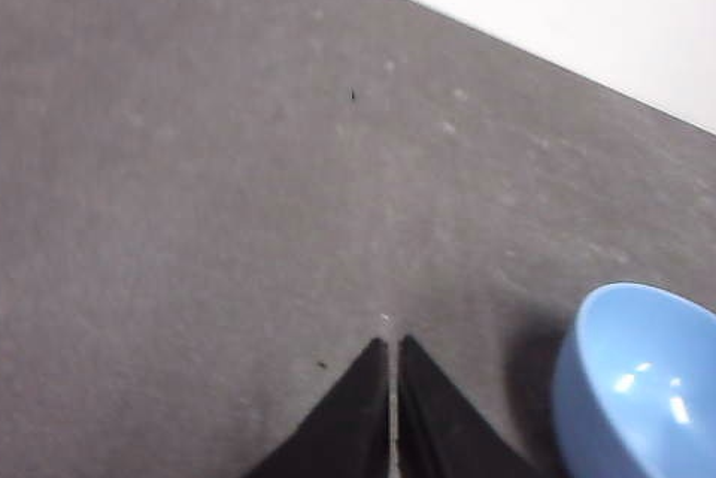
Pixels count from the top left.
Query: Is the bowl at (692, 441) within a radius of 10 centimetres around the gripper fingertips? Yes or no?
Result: no
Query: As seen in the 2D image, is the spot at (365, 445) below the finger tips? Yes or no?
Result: yes
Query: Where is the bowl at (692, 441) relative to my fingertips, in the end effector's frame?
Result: right by 13.8 centimetres, down by 14.7 centimetres, forward by 15.2 centimetres
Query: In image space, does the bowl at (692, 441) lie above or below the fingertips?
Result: below
